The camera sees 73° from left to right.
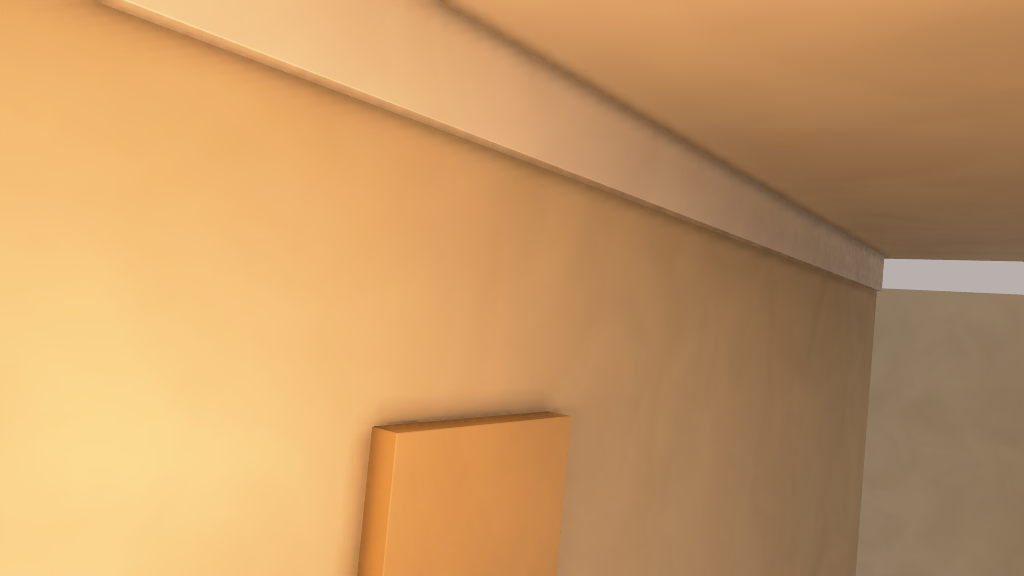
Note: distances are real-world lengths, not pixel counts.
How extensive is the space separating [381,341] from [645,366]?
74.6 centimetres

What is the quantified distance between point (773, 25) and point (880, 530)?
5.060 m

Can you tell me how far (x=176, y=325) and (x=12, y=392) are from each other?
15.2 cm

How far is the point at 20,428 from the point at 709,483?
157.1 centimetres

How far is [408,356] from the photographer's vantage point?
971 mm

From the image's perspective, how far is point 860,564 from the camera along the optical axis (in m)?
5.001

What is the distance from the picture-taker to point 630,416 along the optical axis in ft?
4.813

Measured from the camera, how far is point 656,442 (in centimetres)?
156.5

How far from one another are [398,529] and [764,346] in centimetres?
148.3

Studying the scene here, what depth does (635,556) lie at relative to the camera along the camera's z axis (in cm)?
151.5

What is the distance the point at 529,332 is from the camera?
3.879ft

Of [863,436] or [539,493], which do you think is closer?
[539,493]

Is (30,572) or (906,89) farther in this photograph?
(906,89)

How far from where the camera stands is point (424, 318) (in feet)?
3.251

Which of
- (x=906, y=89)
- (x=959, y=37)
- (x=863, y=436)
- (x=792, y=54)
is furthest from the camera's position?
(x=863, y=436)

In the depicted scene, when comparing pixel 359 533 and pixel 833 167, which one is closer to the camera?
pixel 359 533

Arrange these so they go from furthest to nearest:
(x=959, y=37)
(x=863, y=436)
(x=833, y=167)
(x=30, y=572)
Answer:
(x=863, y=436), (x=833, y=167), (x=959, y=37), (x=30, y=572)

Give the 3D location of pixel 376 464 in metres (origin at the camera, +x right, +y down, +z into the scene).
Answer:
(-0.178, 0.232, 0.915)

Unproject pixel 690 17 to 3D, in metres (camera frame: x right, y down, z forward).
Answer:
(0.237, -0.359, 0.922)

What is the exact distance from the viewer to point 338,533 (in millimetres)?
893

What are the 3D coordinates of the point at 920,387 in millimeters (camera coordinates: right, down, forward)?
(2858, 696, 4862)

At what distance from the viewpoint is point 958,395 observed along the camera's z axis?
4718mm

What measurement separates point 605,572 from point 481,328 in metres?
0.659
